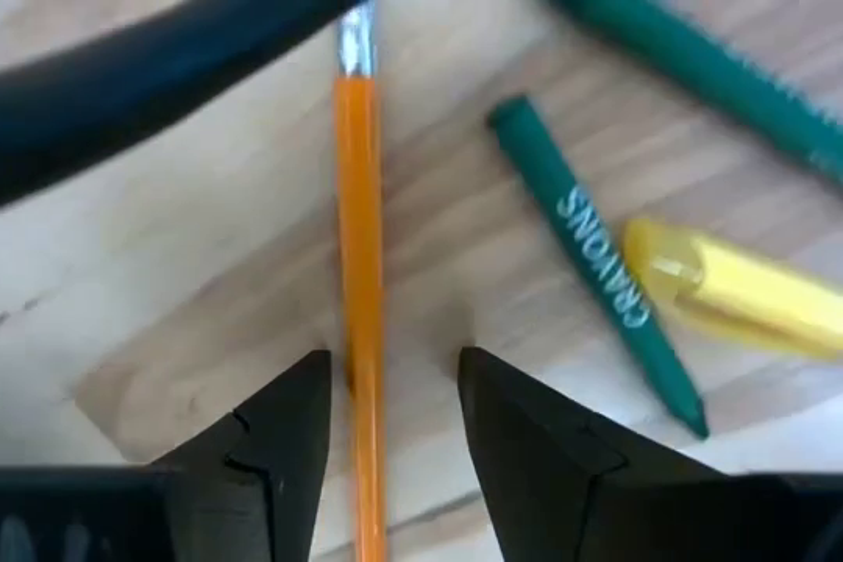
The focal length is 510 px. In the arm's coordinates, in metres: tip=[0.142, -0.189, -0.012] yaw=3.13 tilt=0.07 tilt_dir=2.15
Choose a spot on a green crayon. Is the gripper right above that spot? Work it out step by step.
Green crayon: pixel (600, 297)
Going straight down, the gripper lands at: (399, 372)
Gap right in the image: about 0.039 m
Gap up in the image: about 0.018 m
Image right, in the arm's axes = (cos(yaw), sin(yaw)) = (cos(3.13), sin(3.13)) = (-1.000, 0.012)
Image up, in the arm's axes = (-sin(yaw), cos(yaw)) = (-0.012, -1.000)
Move = gap right * image right + gap up * image up = 0.039 * (-1.000, 0.012) + 0.018 * (-0.012, -1.000) = (-0.039, -0.018) m
Goal = tip + move = (0.142, -0.189) + (-0.039, -0.018) = (0.103, -0.207) m
Distance to move = sqrt((-0.039)^2 + (-0.018)^2) = 0.043 m
Lined up (within 0.02 m)? 0.043 >= 0.02, so no
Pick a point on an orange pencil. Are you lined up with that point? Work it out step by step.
Orange pencil: pixel (358, 281)
Going straight down, the gripper lands at: (399, 372)
Gap right in the image: about -0.009 m
Gap up in the image: about 0.023 m
Image right, in the arm's axes = (cos(yaw), sin(yaw)) = (cos(3.13), sin(3.13)) = (-1.000, 0.012)
Image up, in the arm's axes = (-sin(yaw), cos(yaw)) = (-0.012, -1.000)
Move = gap right * image right + gap up * image up = -0.009 * (-1.000, 0.012) + 0.023 * (-0.012, -1.000) = (0.009, -0.023) m
Goal = tip + move = (0.142, -0.189) + (0.009, -0.023) = (0.151, -0.212) m
Distance to move = sqrt(0.009^2 + (-0.023)^2) = 0.025 m
Lined up (within 0.02 m)? 0.025 >= 0.02, so no
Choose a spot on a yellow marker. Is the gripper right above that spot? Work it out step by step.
Yellow marker: pixel (740, 281)
Going straight down, the gripper lands at: (399, 372)
Gap right in the image: about 0.062 m
Gap up in the image: about 0.024 m
Image right, in the arm's axes = (cos(yaw), sin(yaw)) = (cos(3.13), sin(3.13)) = (-1.000, 0.012)
Image up, in the arm's axes = (-sin(yaw), cos(yaw)) = (-0.012, -1.000)
Move = gap right * image right + gap up * image up = 0.062 * (-1.000, 0.012) + 0.024 * (-0.012, -1.000) = (-0.062, -0.023) m
Goal = tip + move = (0.142, -0.189) + (-0.062, -0.023) = (0.080, -0.212) m
Distance to move = sqrt((-0.062)^2 + (-0.023)^2) = 0.066 m
Lined up (within 0.02 m)? 0.066 >= 0.02, so no
